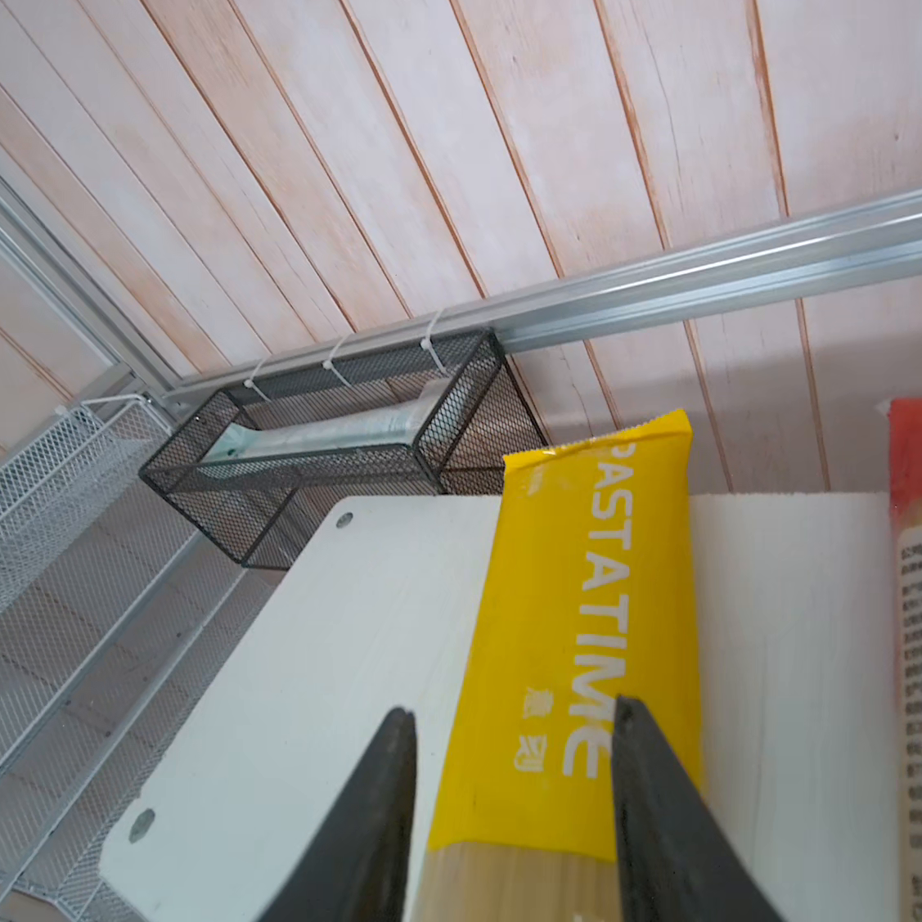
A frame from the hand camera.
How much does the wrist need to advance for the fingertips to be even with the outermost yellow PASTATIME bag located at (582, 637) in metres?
Depth-wise, along the approach, the outermost yellow PASTATIME bag located at (582, 637) lies in front of the fingers by 0.063 metres.
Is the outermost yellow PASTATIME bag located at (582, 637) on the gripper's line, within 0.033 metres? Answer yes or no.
No
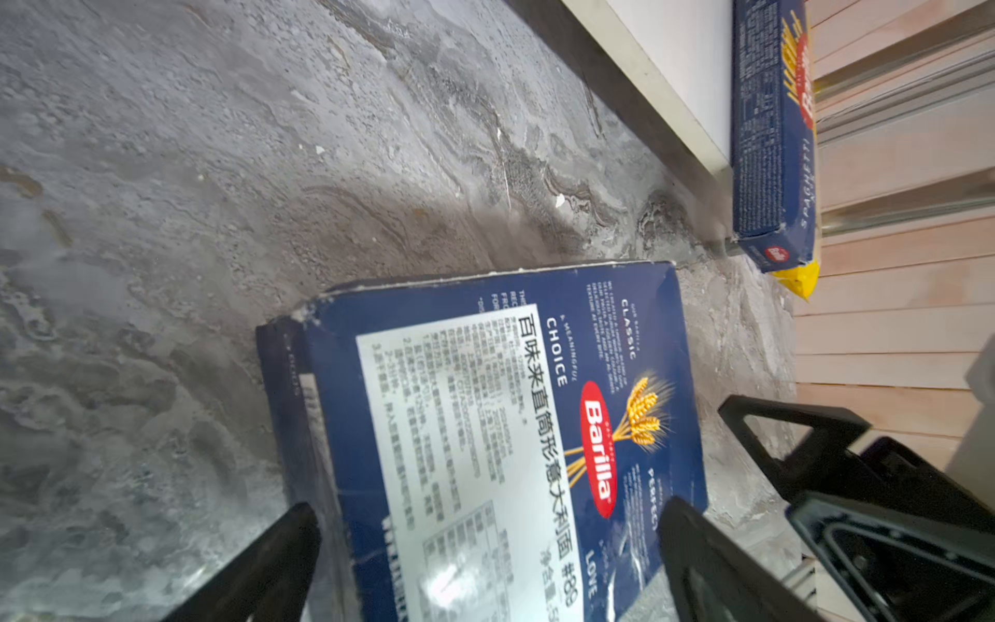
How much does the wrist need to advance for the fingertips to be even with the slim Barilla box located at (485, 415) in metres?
Depth-wise, along the approach, the slim Barilla box located at (485, 415) lies in front of the fingers by 0.021 metres.
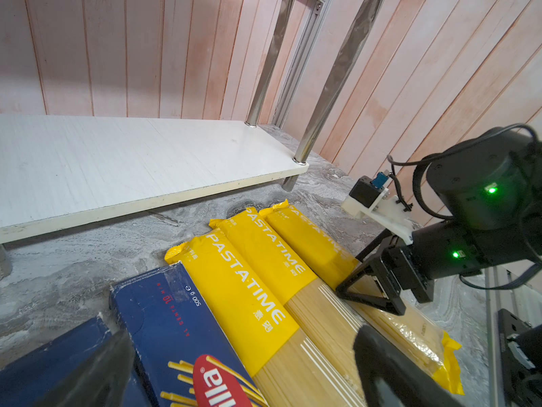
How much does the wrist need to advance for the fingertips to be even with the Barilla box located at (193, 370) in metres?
Depth-wise, along the approach, the Barilla box located at (193, 370) lies in front of the fingers by 0.037 metres.
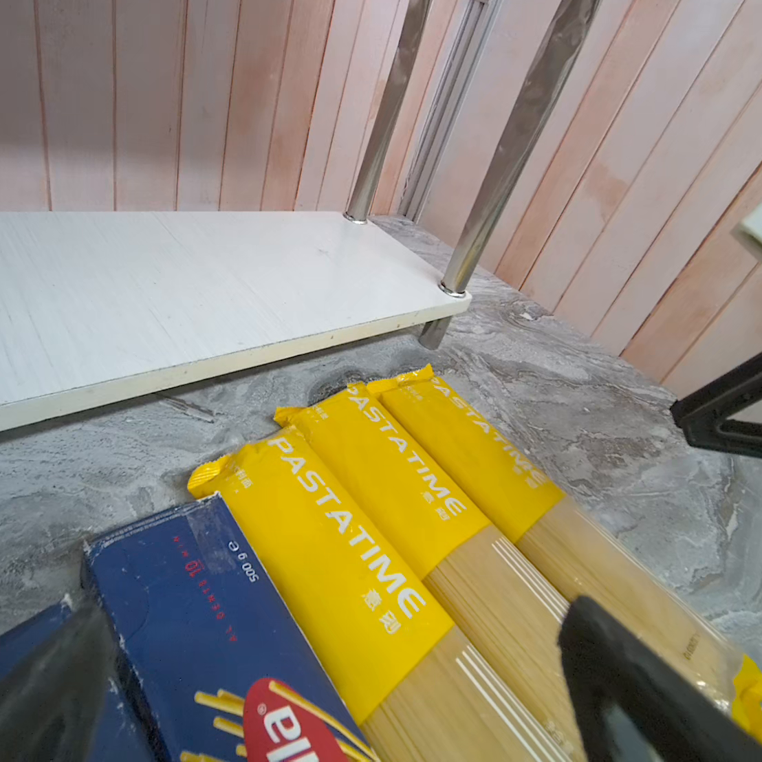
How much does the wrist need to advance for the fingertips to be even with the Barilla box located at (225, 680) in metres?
Depth-wise, along the approach, the Barilla box located at (225, 680) lies in front of the fingers by 0.046 metres.
